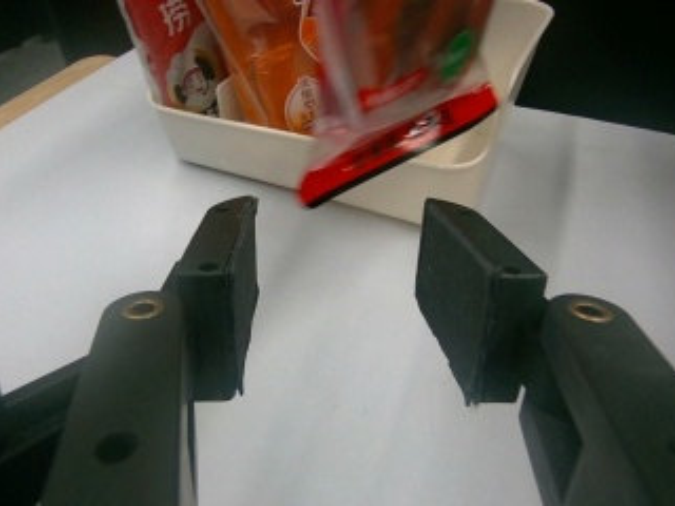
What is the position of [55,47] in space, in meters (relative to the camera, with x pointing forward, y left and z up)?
(2.016, 1.296, 0.946)

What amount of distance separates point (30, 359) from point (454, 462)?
0.206 meters

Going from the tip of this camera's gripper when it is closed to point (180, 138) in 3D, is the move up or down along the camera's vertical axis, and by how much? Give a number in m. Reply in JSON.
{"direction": "up", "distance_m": 0.073}

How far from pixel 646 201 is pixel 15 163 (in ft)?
1.461

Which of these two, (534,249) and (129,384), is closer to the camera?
(129,384)

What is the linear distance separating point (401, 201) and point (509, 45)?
14.0 cm

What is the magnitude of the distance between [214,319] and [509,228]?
0.242m

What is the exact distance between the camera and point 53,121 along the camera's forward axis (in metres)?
0.378

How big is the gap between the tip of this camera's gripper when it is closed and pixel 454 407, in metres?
0.133

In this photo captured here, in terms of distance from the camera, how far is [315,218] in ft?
0.957

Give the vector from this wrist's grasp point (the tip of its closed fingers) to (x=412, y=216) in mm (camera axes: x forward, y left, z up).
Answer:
(168, -46, 17)

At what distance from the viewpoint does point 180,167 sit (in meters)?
0.329

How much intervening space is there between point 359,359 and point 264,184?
0.488 ft

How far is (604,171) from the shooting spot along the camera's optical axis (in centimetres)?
32.5

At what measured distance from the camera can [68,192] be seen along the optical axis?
0.310m

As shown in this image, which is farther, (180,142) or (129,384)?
(180,142)

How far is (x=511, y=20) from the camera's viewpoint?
0.303 metres

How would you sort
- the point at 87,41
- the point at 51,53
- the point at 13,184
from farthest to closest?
the point at 51,53 > the point at 87,41 > the point at 13,184

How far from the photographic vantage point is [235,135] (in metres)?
0.279

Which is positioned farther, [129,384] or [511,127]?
[511,127]

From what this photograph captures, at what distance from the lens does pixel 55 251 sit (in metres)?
0.271

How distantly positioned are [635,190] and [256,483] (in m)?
0.294

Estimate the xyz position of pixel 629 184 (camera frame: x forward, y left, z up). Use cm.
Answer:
(31.5, -19.4, 4.6)

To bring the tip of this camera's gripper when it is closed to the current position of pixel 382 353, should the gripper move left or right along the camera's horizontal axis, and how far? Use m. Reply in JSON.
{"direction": "right", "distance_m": 0.024}

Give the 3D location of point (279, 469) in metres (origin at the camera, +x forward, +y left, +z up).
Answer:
(0.186, 0.024, -0.089)

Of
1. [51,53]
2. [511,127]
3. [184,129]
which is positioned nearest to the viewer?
[184,129]

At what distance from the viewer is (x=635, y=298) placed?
0.815 feet
